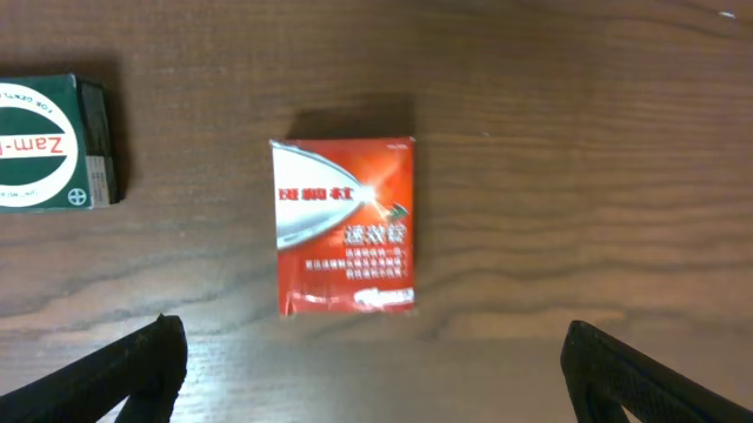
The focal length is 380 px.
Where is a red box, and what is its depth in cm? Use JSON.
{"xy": [344, 178], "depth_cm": 18.3}
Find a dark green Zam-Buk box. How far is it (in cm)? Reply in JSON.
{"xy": [55, 148], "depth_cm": 17.6}
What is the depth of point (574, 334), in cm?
9.1
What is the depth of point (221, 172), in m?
0.210
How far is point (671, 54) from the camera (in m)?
0.230
